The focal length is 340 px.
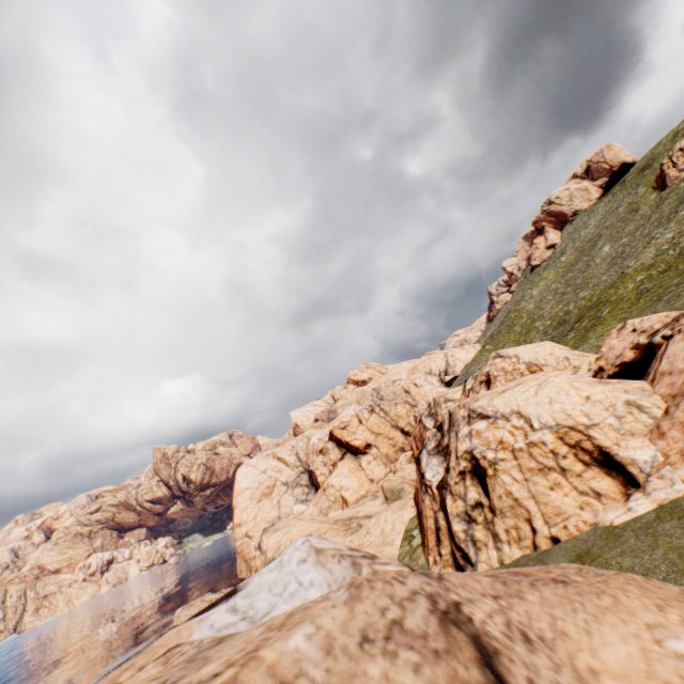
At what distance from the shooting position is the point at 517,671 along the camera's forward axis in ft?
12.3

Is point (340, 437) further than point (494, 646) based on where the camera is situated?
Yes

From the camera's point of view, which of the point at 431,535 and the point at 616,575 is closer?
the point at 616,575

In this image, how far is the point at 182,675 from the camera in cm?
380

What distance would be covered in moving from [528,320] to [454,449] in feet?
208

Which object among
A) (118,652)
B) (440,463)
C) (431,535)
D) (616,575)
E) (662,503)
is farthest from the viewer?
(118,652)

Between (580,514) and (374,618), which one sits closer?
(374,618)

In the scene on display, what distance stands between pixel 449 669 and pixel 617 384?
15736 mm

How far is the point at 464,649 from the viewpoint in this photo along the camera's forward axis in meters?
3.81

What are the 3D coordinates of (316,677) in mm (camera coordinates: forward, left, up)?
(3402, 250, -3333)

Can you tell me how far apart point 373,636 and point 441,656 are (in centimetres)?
75

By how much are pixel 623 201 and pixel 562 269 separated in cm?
1991

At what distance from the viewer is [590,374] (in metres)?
22.5

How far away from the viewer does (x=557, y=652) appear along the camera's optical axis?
4.36 metres

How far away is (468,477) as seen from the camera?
16.3 metres

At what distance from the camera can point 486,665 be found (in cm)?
368

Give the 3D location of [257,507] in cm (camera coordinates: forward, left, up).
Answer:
(7175, 1783, -3464)

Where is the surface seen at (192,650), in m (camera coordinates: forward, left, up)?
(4.98, 2.17, -4.49)

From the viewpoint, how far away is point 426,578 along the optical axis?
5133 millimetres

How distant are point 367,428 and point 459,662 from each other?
2590 inches

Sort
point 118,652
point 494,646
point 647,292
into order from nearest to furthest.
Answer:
point 494,646 < point 647,292 < point 118,652

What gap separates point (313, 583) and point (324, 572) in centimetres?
38

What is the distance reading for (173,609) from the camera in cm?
5969
